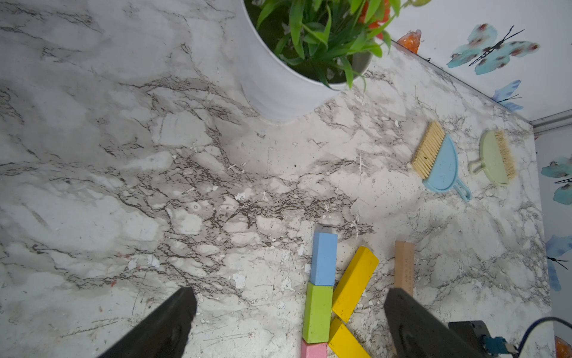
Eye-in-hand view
Measured at the fingertips, my distance to the yellow block @ (352, 285) is 205 mm.
Measured along the approach axis, the fingertips are short of the blue block @ (322, 274) by 114 mm.
